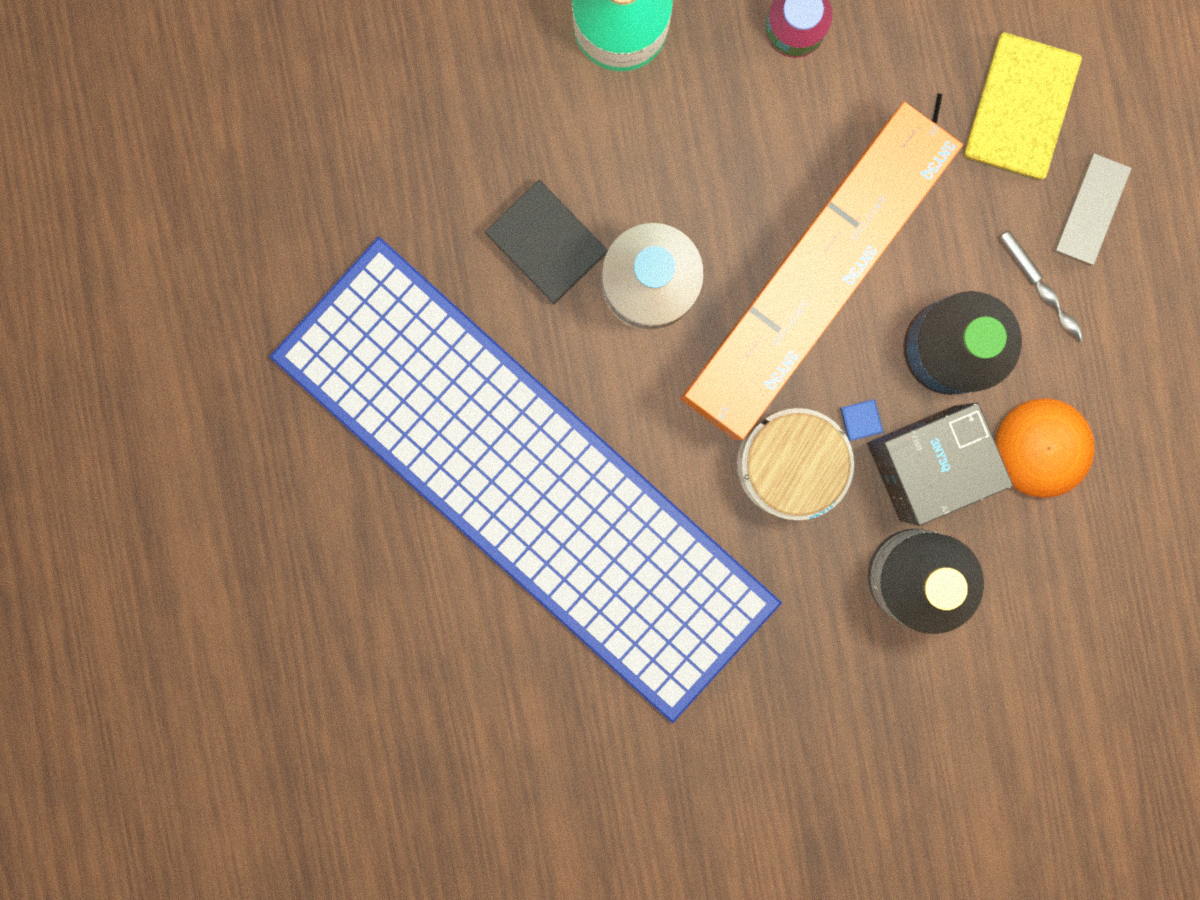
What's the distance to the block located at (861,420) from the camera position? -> 3.28 m
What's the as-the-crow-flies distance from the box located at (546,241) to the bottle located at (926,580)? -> 0.45 m
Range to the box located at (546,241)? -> 3.27 m
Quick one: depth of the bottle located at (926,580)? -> 3.02 m
